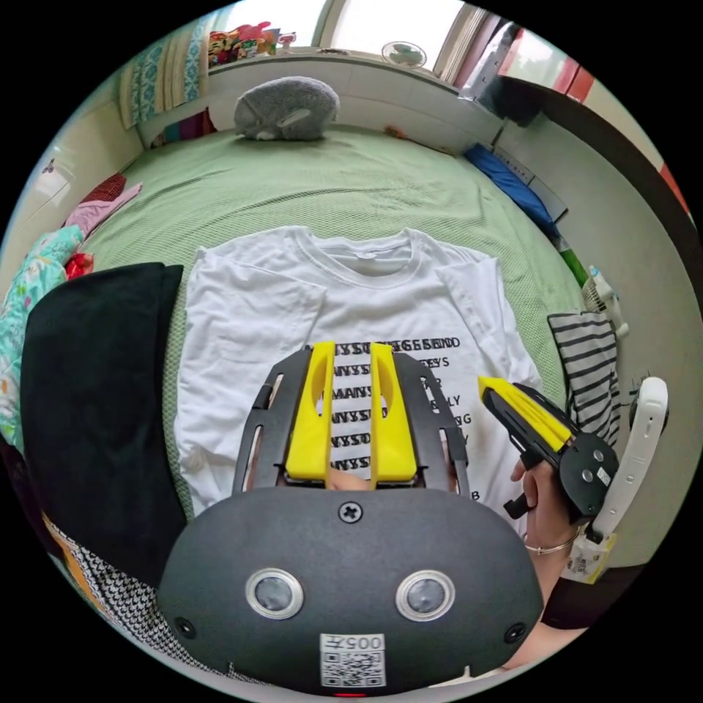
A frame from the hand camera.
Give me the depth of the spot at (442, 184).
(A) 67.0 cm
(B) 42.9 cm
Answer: A
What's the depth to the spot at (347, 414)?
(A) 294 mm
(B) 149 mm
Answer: A
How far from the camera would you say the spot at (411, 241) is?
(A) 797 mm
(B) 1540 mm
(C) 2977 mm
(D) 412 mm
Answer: D
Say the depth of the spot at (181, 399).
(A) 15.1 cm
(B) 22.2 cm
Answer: B
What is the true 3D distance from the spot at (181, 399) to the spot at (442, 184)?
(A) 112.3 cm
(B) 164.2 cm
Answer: A
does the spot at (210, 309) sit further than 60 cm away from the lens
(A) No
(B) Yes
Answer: A
